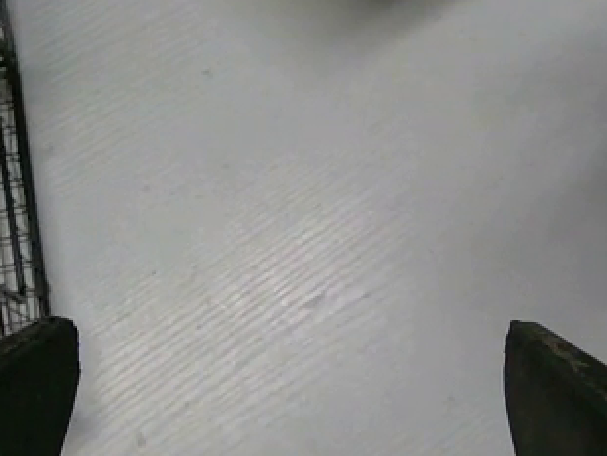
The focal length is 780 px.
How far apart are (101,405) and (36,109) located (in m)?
0.16

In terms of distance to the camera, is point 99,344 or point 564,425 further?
point 99,344

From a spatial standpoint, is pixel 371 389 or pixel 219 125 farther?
pixel 219 125

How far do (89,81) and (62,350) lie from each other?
290 mm

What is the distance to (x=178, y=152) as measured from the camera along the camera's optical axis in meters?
0.40

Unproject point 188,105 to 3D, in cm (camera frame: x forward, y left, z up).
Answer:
(40.4, 6.0, 6.3)

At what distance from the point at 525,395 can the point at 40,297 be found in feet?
0.94

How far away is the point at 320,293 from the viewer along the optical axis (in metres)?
0.37

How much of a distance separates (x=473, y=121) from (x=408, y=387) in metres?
0.14

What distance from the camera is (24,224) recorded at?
0.38 metres

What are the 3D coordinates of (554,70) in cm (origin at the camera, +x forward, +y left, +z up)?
(41.3, -13.4, 8.4)

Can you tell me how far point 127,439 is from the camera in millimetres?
351

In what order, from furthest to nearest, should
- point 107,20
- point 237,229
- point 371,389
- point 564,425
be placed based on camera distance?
point 107,20 → point 237,229 → point 371,389 → point 564,425

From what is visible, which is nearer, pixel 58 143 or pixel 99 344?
pixel 99 344

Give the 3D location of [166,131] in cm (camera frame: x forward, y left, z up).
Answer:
(40.0, 7.0, 4.9)

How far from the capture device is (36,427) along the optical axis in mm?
130

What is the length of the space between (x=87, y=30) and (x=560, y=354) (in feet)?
1.18

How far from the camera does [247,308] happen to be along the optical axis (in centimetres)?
37.0

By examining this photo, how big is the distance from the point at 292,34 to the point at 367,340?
16.9 centimetres

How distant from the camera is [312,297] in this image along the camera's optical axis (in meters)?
0.37

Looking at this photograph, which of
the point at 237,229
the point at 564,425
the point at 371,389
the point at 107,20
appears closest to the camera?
the point at 564,425

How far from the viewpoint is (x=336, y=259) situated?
37.9cm

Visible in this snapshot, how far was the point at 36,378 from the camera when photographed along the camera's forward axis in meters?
0.13
